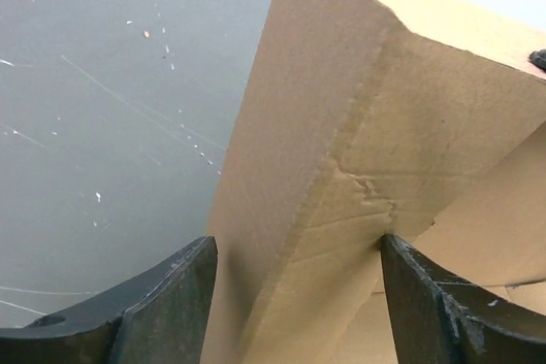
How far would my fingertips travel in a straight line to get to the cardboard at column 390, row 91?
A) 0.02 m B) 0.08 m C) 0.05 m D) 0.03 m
B) 0.08 m
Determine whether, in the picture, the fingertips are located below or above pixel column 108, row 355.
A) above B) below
A) above
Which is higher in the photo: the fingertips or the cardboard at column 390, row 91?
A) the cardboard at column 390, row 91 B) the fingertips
A) the cardboard at column 390, row 91
